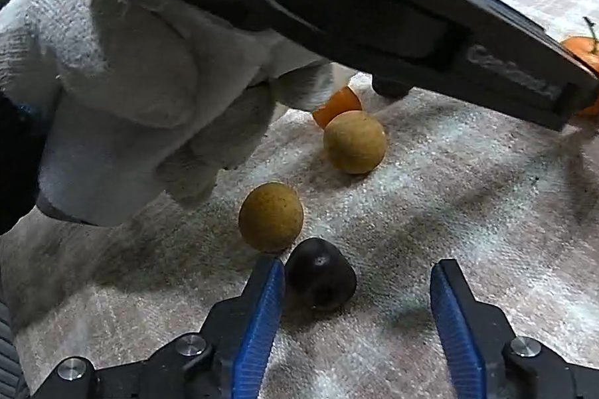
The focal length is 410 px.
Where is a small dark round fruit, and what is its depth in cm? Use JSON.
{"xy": [322, 277], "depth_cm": 12.7}
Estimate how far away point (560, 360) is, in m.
0.069
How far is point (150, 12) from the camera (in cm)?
8.0
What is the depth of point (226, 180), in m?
0.193
